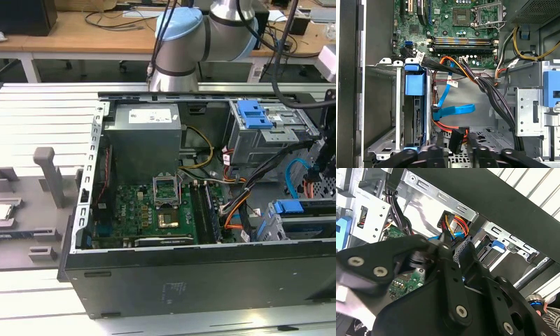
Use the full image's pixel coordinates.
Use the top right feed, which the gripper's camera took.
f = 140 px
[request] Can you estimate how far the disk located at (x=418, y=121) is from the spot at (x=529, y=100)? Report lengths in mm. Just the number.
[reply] 146
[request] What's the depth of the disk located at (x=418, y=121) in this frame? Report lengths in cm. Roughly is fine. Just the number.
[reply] 18
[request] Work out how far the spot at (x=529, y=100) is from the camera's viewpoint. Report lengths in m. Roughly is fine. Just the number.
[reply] 0.18
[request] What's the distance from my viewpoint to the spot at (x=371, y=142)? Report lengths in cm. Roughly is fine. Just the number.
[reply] 21
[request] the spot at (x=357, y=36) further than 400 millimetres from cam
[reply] No
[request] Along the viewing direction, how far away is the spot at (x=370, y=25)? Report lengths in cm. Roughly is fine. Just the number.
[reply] 20
